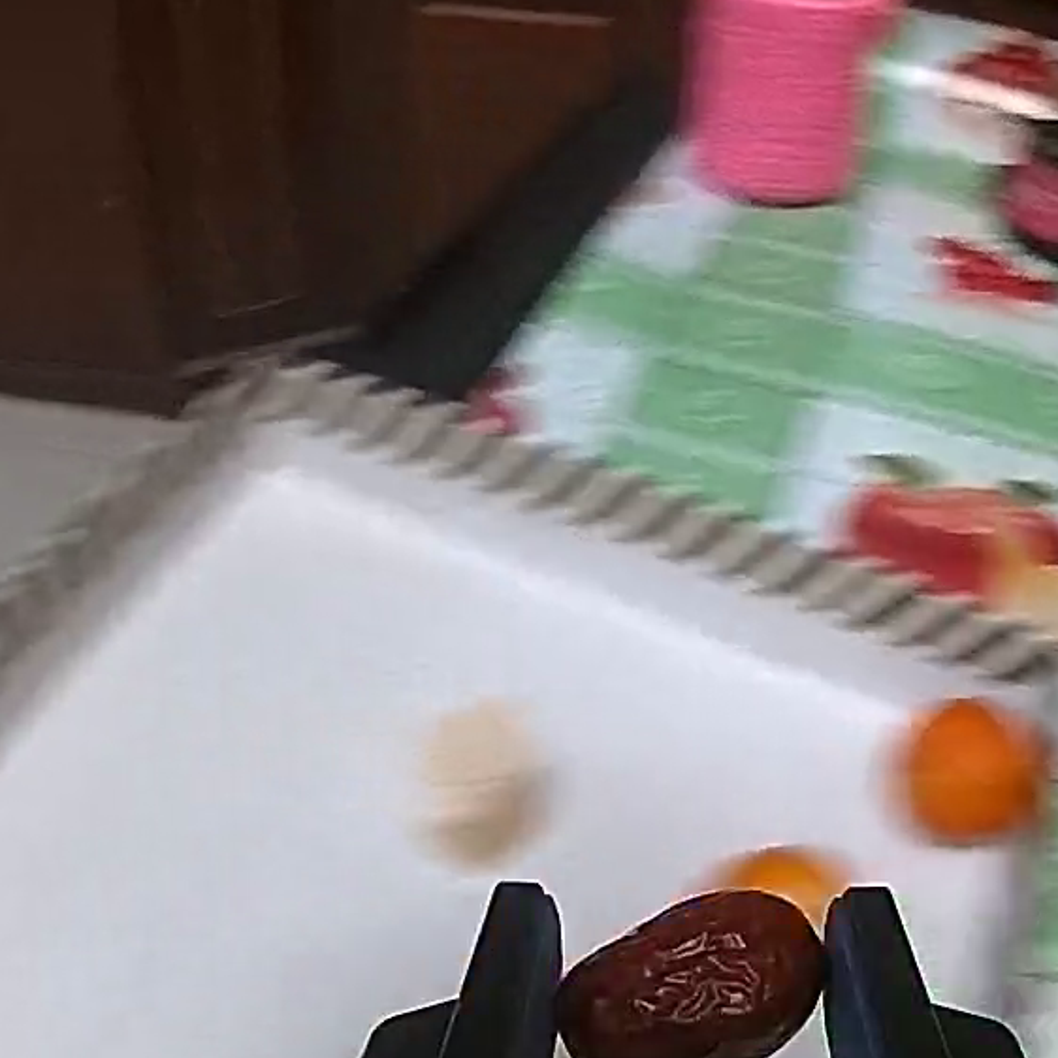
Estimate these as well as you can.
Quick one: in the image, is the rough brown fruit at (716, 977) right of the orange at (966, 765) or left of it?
Left.
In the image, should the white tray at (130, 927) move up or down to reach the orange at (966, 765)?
Up.
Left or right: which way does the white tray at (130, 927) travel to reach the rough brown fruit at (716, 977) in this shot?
Right.
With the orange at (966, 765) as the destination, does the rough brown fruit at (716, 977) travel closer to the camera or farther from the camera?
Farther.
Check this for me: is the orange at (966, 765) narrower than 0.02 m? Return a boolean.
False
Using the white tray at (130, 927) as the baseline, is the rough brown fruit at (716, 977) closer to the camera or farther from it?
Closer.
